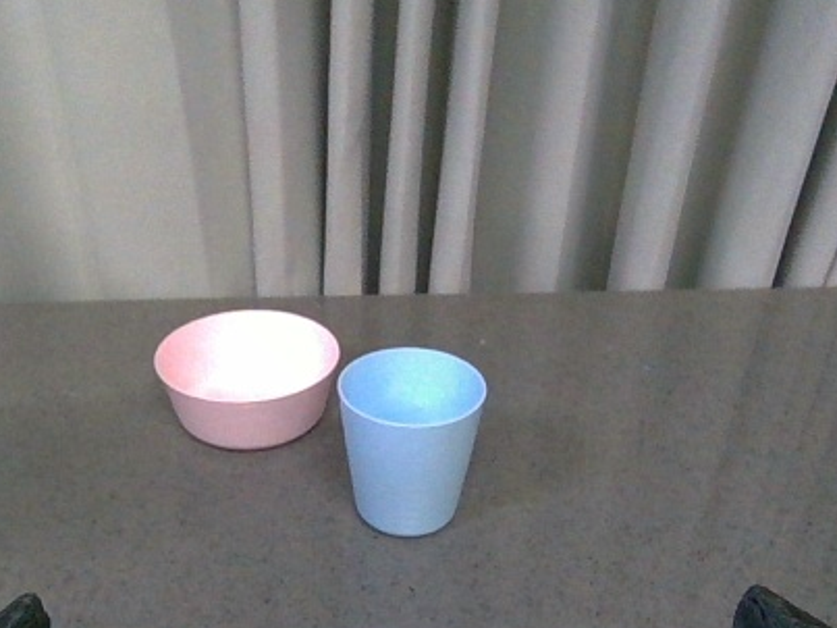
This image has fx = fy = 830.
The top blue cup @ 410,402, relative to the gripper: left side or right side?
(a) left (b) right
(b) right
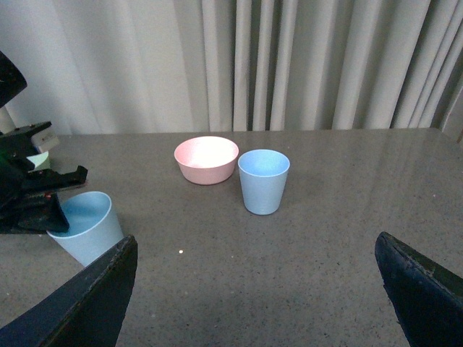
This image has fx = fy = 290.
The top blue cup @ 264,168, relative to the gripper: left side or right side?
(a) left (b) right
(b) right
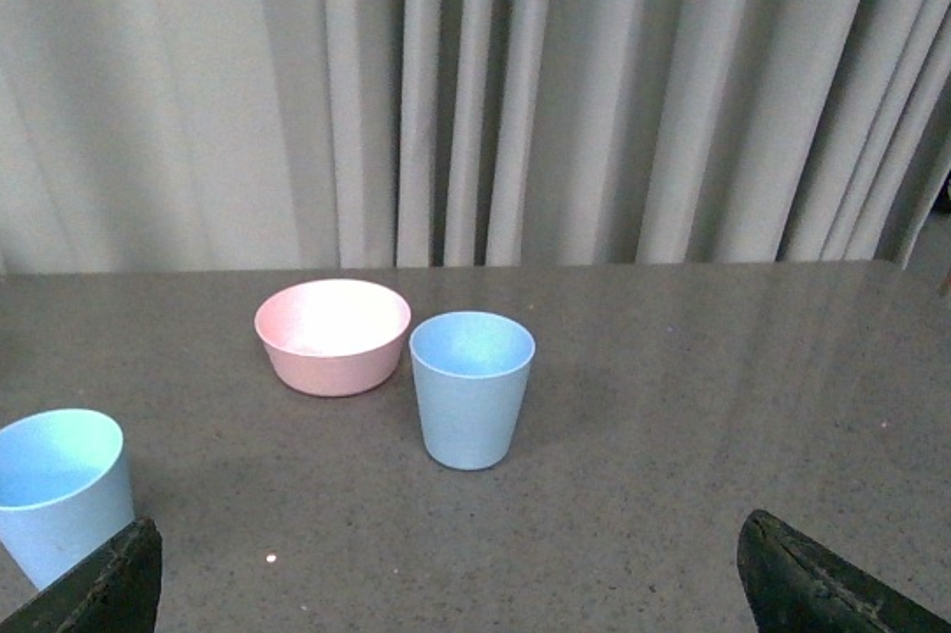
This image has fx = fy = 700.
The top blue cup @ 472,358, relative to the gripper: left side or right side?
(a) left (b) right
(b) right
